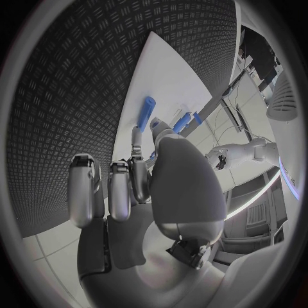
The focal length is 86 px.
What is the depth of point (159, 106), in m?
0.139
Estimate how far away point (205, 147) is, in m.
1.476
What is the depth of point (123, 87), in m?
0.077
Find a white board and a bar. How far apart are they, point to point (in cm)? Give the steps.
White board: pixel (160, 67), depth ≈ 7.7 cm
Bar: pixel (146, 113), depth ≈ 10.9 cm
Gap in the image plane ≈ 3.8 cm
Depth gap = 10.9 - 7.7 = 3.2 cm
Total distance = √(gap in the image plane² + depth gap²) = √(3.8² + 3.2²) = 5.0 cm
